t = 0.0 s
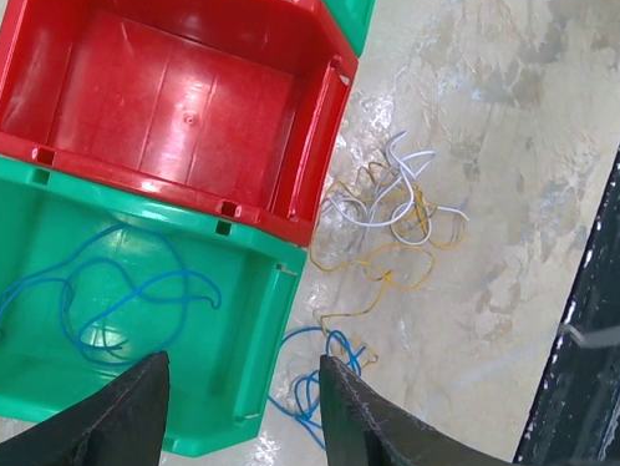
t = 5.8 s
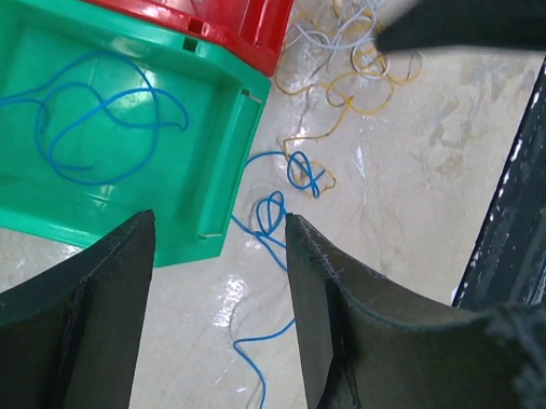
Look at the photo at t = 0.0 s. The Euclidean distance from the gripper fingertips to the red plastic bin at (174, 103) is 21.9 cm.
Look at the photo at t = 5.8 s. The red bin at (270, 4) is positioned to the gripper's right.
